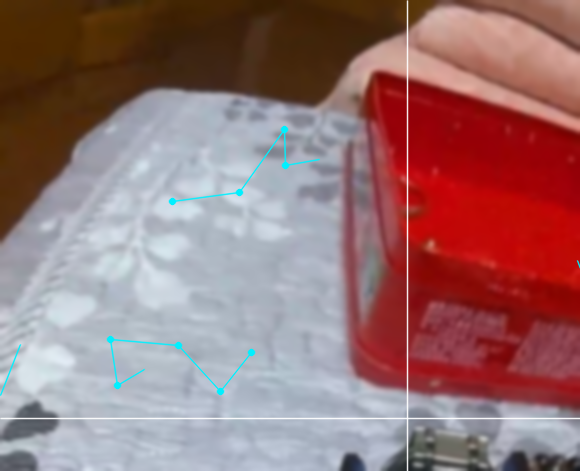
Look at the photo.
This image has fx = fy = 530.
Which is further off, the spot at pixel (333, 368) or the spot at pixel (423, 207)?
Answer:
spot at pixel (423, 207)
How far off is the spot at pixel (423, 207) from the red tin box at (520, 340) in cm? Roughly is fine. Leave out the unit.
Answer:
16
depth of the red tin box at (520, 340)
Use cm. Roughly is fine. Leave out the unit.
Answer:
18
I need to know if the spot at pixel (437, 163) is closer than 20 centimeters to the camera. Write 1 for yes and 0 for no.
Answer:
0
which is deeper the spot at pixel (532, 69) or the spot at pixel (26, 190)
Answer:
spot at pixel (26, 190)
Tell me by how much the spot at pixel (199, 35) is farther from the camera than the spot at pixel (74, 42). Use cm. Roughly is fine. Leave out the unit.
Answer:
73
